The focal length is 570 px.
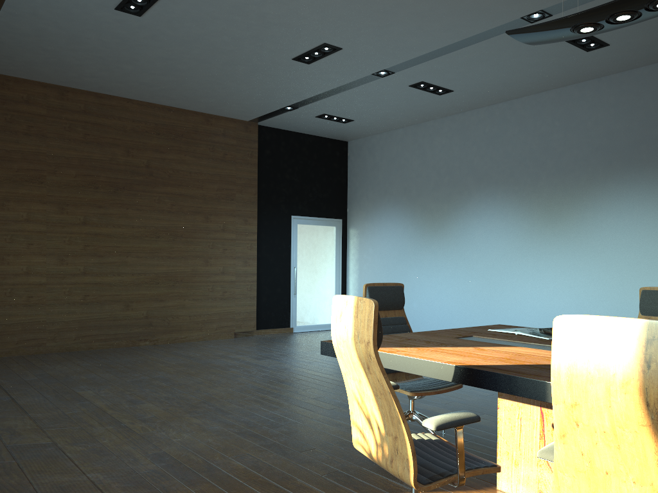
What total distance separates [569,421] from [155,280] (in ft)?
26.0

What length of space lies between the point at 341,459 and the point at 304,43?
4.61m

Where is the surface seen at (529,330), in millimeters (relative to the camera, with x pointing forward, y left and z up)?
(3803, -1341, -389)

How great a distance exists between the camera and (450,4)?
5349 millimetres

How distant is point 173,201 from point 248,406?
16.0ft

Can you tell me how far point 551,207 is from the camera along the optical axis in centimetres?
787

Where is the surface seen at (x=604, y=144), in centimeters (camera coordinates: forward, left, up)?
(729, -354, 165)

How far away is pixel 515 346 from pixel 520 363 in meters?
0.58

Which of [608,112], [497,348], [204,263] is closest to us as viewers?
[497,348]

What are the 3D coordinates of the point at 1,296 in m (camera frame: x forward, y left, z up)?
(7.49, 4.31, -0.32)

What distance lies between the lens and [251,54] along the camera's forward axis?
21.8 ft

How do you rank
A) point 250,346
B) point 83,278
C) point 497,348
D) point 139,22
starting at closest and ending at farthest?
1. point 497,348
2. point 139,22
3. point 83,278
4. point 250,346

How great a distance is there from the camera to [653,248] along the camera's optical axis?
683 cm

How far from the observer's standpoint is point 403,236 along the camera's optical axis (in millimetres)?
10081

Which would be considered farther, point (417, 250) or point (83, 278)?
point (417, 250)

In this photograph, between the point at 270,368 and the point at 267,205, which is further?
the point at 267,205

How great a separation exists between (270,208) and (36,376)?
5.05 metres

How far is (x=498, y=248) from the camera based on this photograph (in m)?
8.53

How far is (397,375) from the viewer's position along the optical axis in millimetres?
4207

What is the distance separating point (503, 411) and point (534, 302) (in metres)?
5.30

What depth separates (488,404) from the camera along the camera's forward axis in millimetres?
5190

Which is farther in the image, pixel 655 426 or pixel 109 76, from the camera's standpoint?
pixel 109 76

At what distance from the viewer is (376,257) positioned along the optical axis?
10623mm
